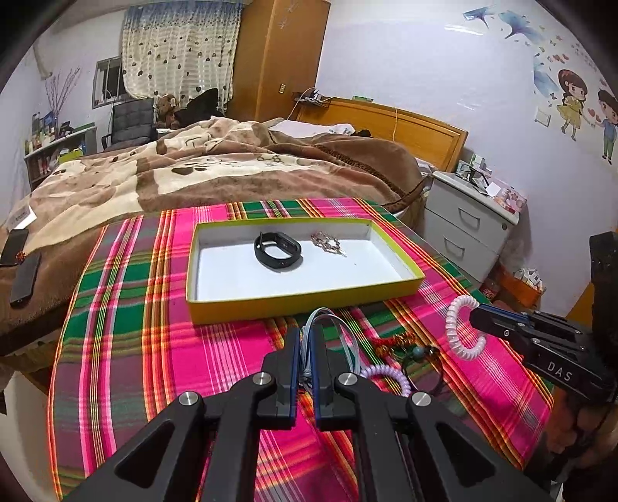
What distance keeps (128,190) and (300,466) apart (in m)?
0.79

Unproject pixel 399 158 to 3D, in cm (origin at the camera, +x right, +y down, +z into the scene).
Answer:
(38.5, -46.4, 85.3)

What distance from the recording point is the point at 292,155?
3.463 ft

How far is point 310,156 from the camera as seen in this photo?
40.15 inches

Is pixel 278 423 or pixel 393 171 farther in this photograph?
pixel 393 171

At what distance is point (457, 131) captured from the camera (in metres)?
0.94

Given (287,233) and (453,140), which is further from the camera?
(453,140)

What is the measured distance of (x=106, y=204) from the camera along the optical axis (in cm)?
47.4

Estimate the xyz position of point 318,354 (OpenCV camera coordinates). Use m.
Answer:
(0.005, 0.034, 0.091)

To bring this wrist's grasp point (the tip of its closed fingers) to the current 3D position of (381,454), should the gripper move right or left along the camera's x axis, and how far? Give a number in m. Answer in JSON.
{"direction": "right", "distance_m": 0.018}

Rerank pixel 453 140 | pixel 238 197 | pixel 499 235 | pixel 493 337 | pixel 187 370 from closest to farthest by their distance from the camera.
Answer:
1. pixel 187 370
2. pixel 493 337
3. pixel 238 197
4. pixel 499 235
5. pixel 453 140

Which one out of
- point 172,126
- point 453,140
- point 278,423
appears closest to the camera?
point 278,423

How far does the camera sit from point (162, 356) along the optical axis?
7.01 inches

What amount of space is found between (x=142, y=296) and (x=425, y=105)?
164.3 cm

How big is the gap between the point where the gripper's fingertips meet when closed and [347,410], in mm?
68

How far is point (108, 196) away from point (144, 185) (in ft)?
0.42

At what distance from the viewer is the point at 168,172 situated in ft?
2.17

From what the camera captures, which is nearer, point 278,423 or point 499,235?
point 278,423

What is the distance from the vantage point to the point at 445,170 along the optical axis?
105.5 centimetres

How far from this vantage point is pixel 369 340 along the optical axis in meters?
0.23

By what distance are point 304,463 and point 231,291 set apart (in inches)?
7.52

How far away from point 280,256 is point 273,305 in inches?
4.24

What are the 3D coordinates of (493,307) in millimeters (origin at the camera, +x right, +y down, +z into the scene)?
(161, 32, 156)

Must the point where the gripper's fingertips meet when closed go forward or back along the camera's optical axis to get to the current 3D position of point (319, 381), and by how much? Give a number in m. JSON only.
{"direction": "back", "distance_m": 0.056}

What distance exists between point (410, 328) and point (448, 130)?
1.30 metres

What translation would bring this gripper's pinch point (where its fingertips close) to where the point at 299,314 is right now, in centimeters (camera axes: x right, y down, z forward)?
(-0.7, 1.2, 11.7)

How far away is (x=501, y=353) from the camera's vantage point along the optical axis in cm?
23.1
